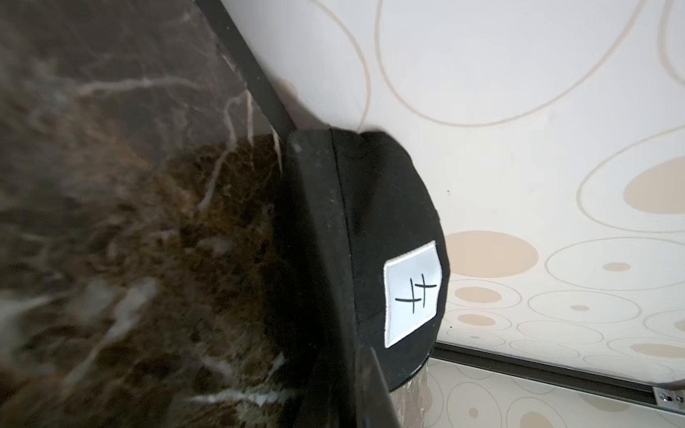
<question>Does the spot at (108, 176) or the spot at (581, 422) sit farther from the camera?</question>
<answer>The spot at (581, 422).</answer>
<question>Along the camera's viewing axis, how much farther is the spot at (459, 252) than the spot at (534, 201) in centimetres?</question>
<answer>~8.8 centimeters.</answer>
<question>Estimate the true distance between the spot at (156, 250) and the spot at (581, 422). In centimetres, please.</question>
<answer>~76.6 centimeters.</answer>
<question>Looking from the camera, how much further away is the spot at (558, 340) than the spot at (668, 272) in centimetres?</question>
<answer>~20.5 centimeters.</answer>
<question>How far apart are the spot at (534, 201) and the spot at (558, 340) in real space, point to point in centimetres?</question>
<answer>~36.3 centimeters.</answer>
